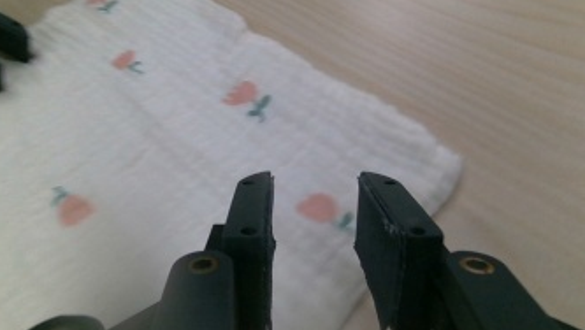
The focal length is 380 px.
Input: how far away is the cloth located at (85,129) from the camera in this shot
(Unit: millimeters) Use a full sentence.
Output: The cloth located at (85,129) is at a depth of 196 mm.
Input: What distance is the spot at pixel (194,186) from the camera at? (Unit: millimeters) Use a full sentence.
Output: The spot at pixel (194,186) lies at roughly 166 mm from the camera.
Input: Would the spot at pixel (313,323) be more than 200 mm from the camera in this shot?
Output: No.
Input: How far into the scene is the spot at pixel (503,176), counting from the camera? (Unit: millimeters) Use a full sentence.
Output: The spot at pixel (503,176) has a depth from the camera of 149 mm.
Input: Camera-to-spot at pixel (396,299) range? (Unit: millimeters) Use a full sentence.
Output: The spot at pixel (396,299) is at a depth of 75 mm.
Input: i need the depth for the spot at pixel (341,234)
(Unit: millimeters) Use a full sentence.
Output: From where the picture was taken, the spot at pixel (341,234) is about 145 mm away.
